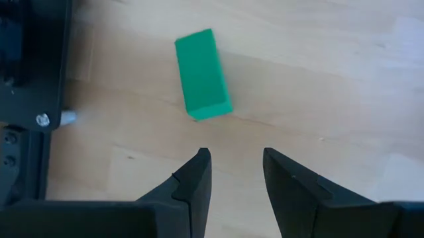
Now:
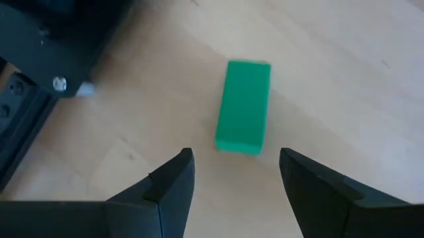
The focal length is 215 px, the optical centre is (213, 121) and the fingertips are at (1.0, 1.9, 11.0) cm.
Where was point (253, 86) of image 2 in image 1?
[200, 53]
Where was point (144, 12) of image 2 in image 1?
[86, 29]
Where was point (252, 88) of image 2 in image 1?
[200, 55]
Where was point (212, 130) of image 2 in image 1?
[182, 105]
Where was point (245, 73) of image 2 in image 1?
[190, 45]
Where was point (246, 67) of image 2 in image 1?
[190, 39]
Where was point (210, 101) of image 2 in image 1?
[172, 82]
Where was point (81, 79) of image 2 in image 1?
[58, 109]
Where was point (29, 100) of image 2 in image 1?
[25, 143]
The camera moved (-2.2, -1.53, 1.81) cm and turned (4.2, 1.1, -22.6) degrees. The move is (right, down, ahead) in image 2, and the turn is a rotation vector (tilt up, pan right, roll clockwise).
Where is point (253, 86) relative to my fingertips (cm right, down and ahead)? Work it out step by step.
Same point in image 1: (200, 53)
Lens distortion: small
Without the rotation = (200, 53) rotated by (-4.2, -1.1, 22.6) degrees = (220, 69)
Shift in x = 220 - 253 = -33 px
Pixels from centre = 220 - 213 = 7 px
Depth = (focal length × move right - pixels from centre × move ahead) / shift = (215 × (-2.2) - 7 × 1.81) / (-33) = (-473 - 12.67) / (-33) = -485.67 / (-33) = 14.7 cm
Right of the camera = (x - centre x) × depth / focal length = (253 - 213) × 14.7 / 215 = 2.7 cm
Down from the camera = (y - centre y) × depth / focal length = (86 - 121) × 14.7 / 215 = -2.4 cm
From the fingertips = (right, down, depth) - fingertips = (2.7, -2.4, 14.7) - (1.0, 1.9, 11.0) = (1.7, -4.3, 3.7) cm
If I closed now, would that point be between the fingertips? no
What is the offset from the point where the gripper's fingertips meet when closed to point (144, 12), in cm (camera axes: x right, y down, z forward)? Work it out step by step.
Same point in image 1: (86, 29)
Lens distortion: small
Without the rotation = (86, 29) rotated by (-4.2, -1.1, 22.6) degrees = (126, 5)
Shift in x = 126 - 144 = -18 px
Pixels from centre = 126 - 213 = -87 px
Depth = (focal length × move right - pixels from centre × move ahead) / shift = (215 × (-2.2) - (-87) × 1.81) / (-18) = (-473 - (-157.47)) / (-18) = -315.53 / (-18) = 17.5 cm
Right of the camera = (x - centre x) × depth / focal length = (144 - 213) × 17.5 / 215 = -5.6 cm
Down from the camera = (y - centre y) × depth / focal length = (12 - 121) × 17.5 / 215 = -8.9 cm
From the fingertips = (right, down, depth) - fingertips = (-5.6, -8.9, 17.5) - (1.0, 1.9, 11.0) = (-6.6, -10.8, 6.5) cm
If I closed now, would that point be between the fingertips? no
